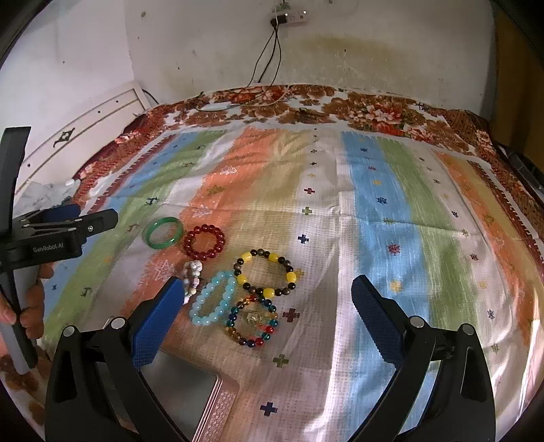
(1) Which lies at the greater depth: the spot at pixel (x=223, y=378) or the spot at pixel (x=414, y=325)?
Options: the spot at pixel (x=414, y=325) | the spot at pixel (x=223, y=378)
Solution: the spot at pixel (x=223, y=378)
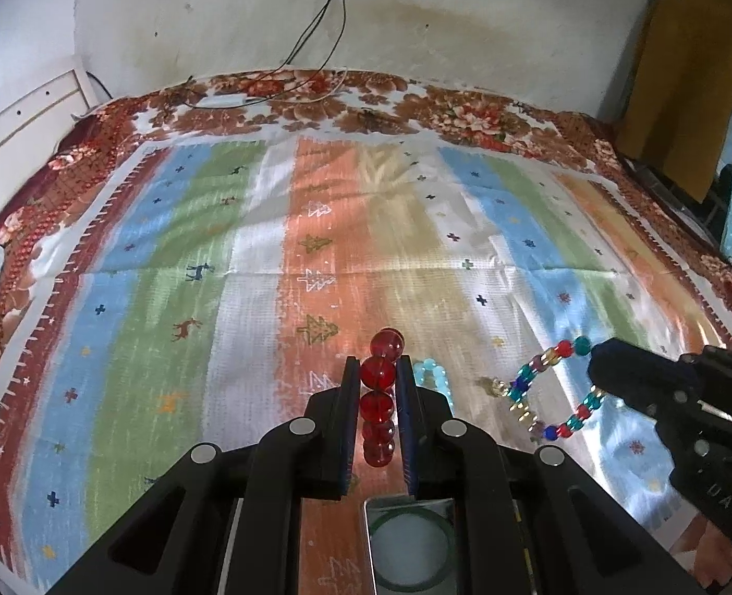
(2) Which lies at the greater depth: the spot at pixel (x=575, y=395) or the spot at pixel (x=338, y=235)?
Options: the spot at pixel (x=575, y=395) | the spot at pixel (x=338, y=235)
Solution: the spot at pixel (x=338, y=235)
